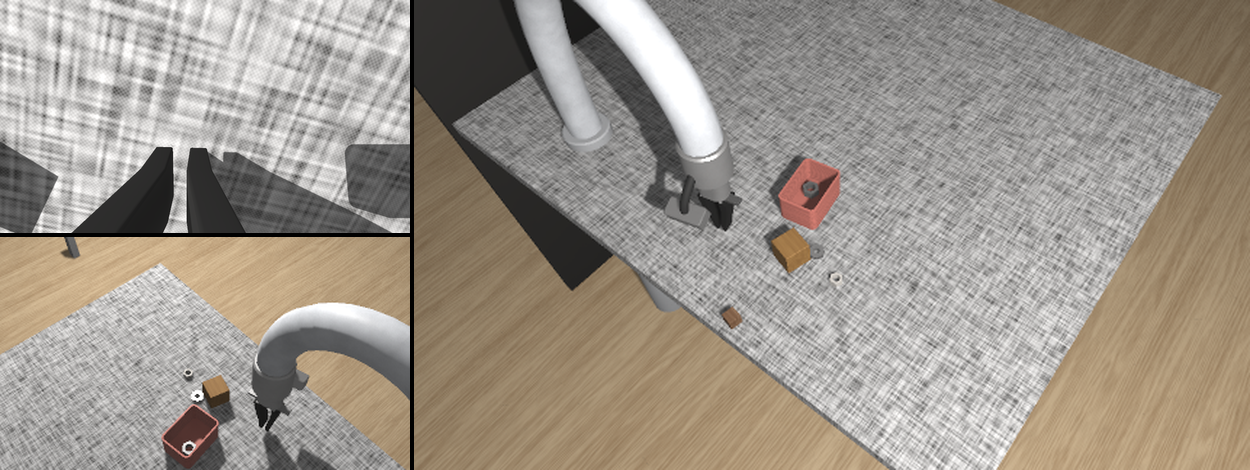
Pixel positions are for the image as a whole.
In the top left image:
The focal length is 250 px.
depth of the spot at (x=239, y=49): 4.2 inches.
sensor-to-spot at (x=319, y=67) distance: 4.3 inches.
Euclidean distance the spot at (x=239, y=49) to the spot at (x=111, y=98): 2.4 inches.
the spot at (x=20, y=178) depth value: 5.0 inches.
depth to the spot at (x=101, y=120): 4.6 inches.
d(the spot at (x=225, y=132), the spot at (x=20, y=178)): 4.1 inches.
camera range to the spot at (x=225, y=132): 4.7 inches.
